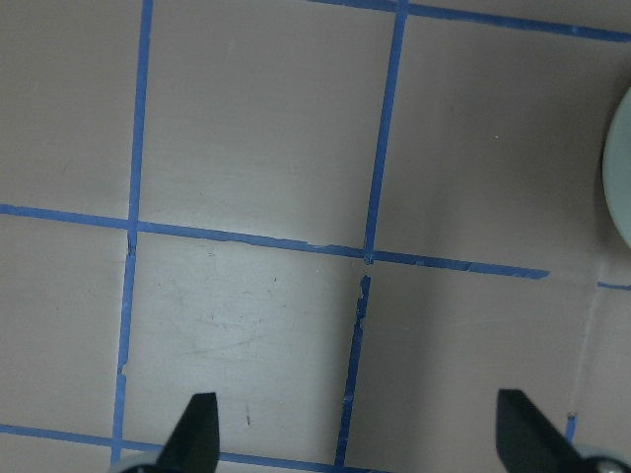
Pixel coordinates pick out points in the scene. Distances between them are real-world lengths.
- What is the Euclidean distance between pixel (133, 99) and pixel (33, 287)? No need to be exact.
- A string stretched from pixel (133, 99) to pixel (33, 287) would measure 22 centimeters.
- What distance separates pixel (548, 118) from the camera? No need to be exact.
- In camera coordinates, pixel (548, 118) has a depth of 44 centimeters.
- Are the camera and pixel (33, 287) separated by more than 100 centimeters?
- no
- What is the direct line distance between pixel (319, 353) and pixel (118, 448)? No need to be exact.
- The straight-line distance between pixel (319, 353) and pixel (118, 448) is 24 centimeters.
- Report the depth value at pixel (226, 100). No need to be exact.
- Seen from the camera, pixel (226, 100) lies at a depth of 44 centimeters.
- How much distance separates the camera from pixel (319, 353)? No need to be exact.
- The distance between the camera and pixel (319, 353) comes out to 47 centimeters.
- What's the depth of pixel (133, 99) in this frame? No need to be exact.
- In camera coordinates, pixel (133, 99) has a depth of 44 centimeters.
